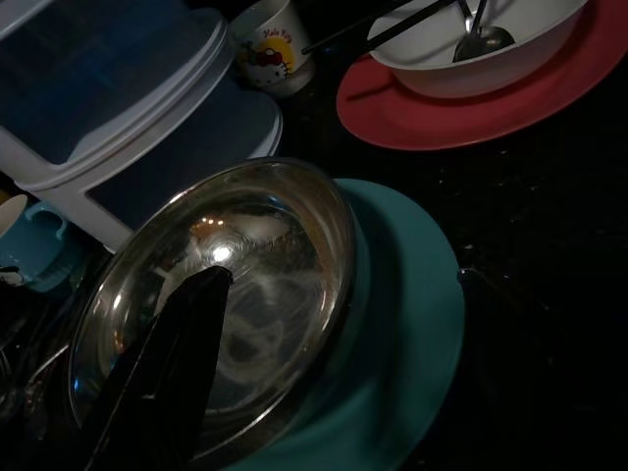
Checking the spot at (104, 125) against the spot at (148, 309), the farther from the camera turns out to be the spot at (104, 125).
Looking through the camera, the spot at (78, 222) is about 34.5 centimeters away.
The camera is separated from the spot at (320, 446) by 19.1 centimeters.
